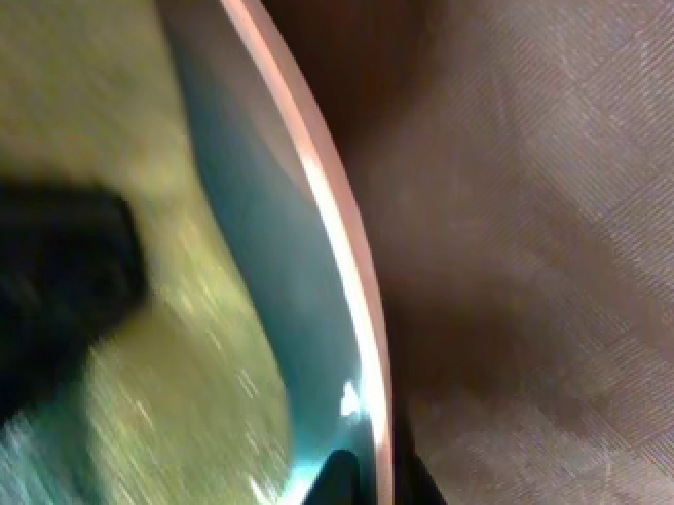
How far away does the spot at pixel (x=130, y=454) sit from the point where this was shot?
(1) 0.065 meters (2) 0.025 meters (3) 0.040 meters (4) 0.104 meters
(4) 0.104 meters
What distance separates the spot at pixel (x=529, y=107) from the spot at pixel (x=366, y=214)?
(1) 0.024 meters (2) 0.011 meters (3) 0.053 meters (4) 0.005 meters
(1) 0.024 meters
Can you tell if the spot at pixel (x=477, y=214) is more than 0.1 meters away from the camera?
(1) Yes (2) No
(2) No
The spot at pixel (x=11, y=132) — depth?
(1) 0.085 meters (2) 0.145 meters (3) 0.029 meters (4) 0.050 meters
(1) 0.085 meters
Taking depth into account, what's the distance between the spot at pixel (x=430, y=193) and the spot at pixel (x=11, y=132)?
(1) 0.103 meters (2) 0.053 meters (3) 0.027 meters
(2) 0.053 meters
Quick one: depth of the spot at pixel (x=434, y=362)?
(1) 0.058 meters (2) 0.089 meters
(2) 0.089 meters
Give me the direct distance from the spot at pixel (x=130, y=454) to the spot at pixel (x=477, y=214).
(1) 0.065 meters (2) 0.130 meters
(1) 0.065 meters
